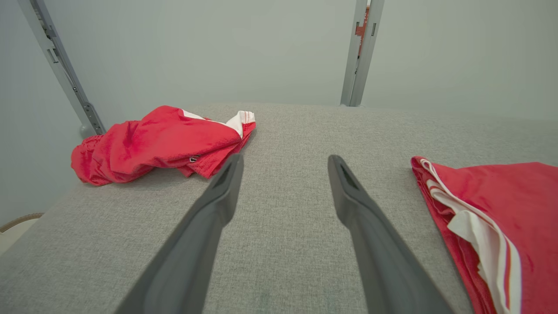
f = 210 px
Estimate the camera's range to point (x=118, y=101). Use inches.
About 31.8 in
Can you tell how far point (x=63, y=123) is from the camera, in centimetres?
About 57.3 cm
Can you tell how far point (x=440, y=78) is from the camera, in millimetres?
About 691 mm
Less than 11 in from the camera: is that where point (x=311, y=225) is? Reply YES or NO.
YES
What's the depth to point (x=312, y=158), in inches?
About 11.2 in
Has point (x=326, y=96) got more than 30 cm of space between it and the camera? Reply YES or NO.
YES
